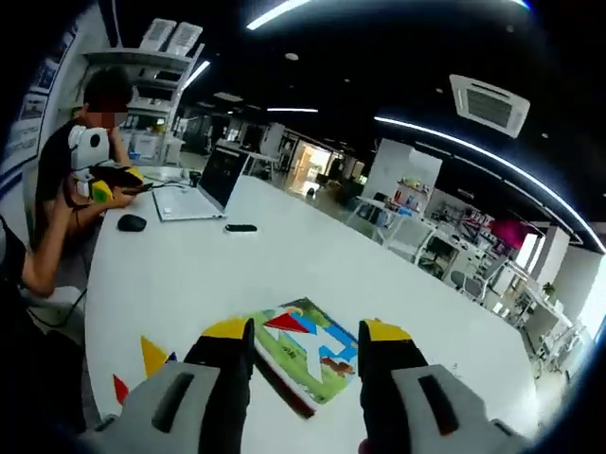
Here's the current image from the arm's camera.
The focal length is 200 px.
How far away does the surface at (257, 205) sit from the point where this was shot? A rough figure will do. about 40 inches
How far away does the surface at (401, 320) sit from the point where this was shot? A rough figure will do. about 18 inches
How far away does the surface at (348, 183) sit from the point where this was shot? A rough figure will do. about 215 inches
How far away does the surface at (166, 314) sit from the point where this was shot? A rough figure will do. about 10 inches
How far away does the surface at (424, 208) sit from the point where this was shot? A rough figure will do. about 134 inches
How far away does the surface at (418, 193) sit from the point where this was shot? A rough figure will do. about 134 inches
